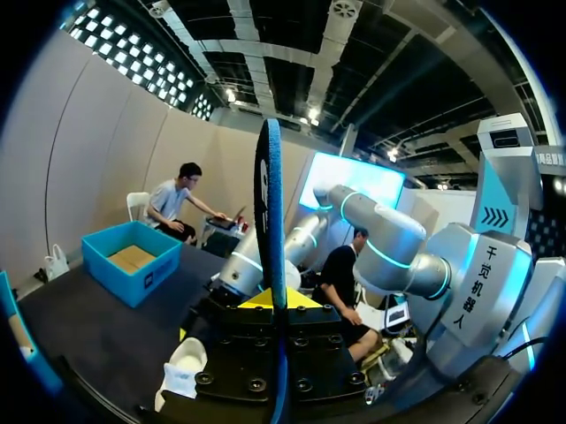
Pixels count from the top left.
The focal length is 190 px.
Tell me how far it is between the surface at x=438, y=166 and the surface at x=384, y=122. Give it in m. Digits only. 2.49
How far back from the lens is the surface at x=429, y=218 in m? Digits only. 2.22
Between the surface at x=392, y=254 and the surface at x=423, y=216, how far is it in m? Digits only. 2.62
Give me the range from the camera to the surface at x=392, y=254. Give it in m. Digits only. 0.34
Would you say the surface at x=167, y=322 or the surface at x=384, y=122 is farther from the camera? surface at x=384, y=122
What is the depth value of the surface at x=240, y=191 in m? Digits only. 2.50
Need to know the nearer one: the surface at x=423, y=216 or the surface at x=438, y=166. surface at x=423, y=216
